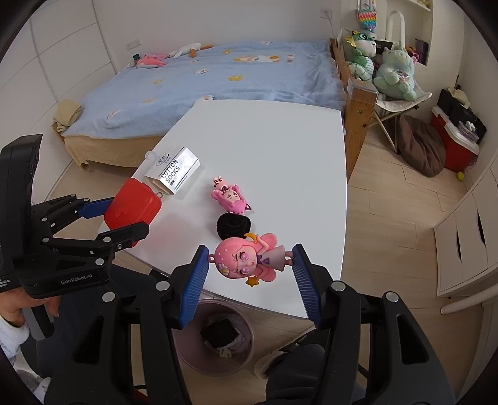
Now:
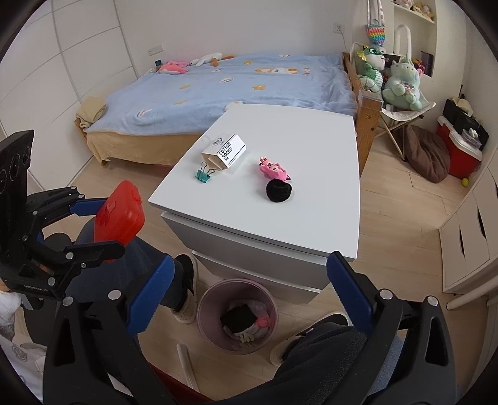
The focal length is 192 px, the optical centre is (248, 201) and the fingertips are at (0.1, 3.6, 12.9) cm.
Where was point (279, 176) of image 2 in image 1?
[233, 207]
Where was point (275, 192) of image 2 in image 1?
[228, 232]
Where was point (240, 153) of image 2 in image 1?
[191, 172]
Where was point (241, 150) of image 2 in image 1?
[192, 168]
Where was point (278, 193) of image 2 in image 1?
[232, 233]
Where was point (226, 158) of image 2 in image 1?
[171, 181]
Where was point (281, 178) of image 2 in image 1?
[237, 211]
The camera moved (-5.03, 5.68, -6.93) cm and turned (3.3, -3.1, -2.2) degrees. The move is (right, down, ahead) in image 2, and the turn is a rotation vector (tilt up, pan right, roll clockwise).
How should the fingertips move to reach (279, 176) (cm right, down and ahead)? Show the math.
Match in image 1: (233, 207)
Lens distortion: small
Without the rotation = (233, 207) rotated by (-3.3, 3.1, 2.2) degrees = (243, 218)
Disparity in y = 218 - 176 = 42 px
Pixels from centre = 218 - 201 = 17 px
Depth = (focal length * move down - pixels from centre * move ahead) / disparity = (192 * 5.68 - 17 * (-6.93)) / 42 = (1090.56 - (-117.81)) / 42 = 1208.37 / 42 = 28.8 cm
Right of the camera ~ 4.6 cm
Down from the camera ~ -3.9 cm
Offset = (right, down, depth) - fingertips = (4.6, -3.9, 28.8) - (0.1, 3.6, 12.9) = (4.5, -7.5, 15.9) cm
Would the fingertips close on that exact spot? no
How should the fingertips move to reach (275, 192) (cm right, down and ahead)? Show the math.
Match in image 1: (228, 232)
Lens distortion: small
Without the rotation = (228, 232) rotated by (-3.3, 3.1, 2.2) degrees = (237, 243)
Disparity in y = 243 - 192 = 51 px
Pixels from centre = 243 - 201 = 42 px
Depth = (focal length * move down - pixels from centre * move ahead) / disparity = (192 * 5.68 - 42 * (-6.93)) / 51 = (1090.56 - (-291.06)) / 51 = 1381.62 / 51 = 27.1 cm
Right of the camera = (x - centre x) * depth / focal length = (275 - 248) * 27.1 / 192 = 3.8 cm
Down from the camera = (y - centre y) * depth / focal length = (192 - 201) * 27.1 / 192 = -1.3 cm
Offset = (right, down, depth) - fingertips = (3.8, -1.3, 27.1) - (0.1, 3.6, 12.9) = (3.7, -4.9, 14.2) cm
Would the fingertips close on that exact spot? no
